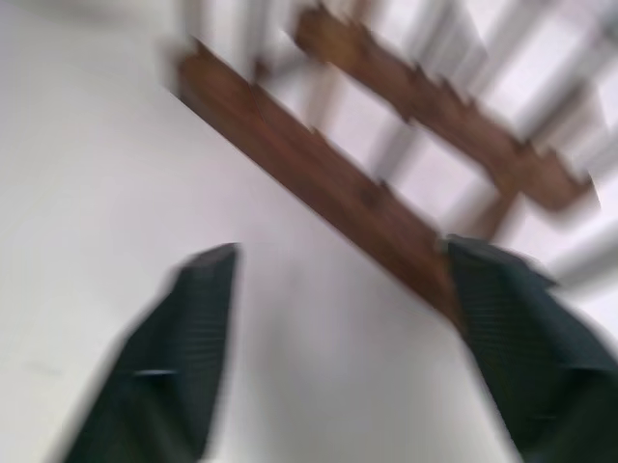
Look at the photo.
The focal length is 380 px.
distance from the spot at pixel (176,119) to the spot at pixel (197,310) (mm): 149
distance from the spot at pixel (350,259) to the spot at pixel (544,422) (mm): 110
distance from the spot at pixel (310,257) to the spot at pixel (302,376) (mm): 51
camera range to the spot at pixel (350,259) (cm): 17.1
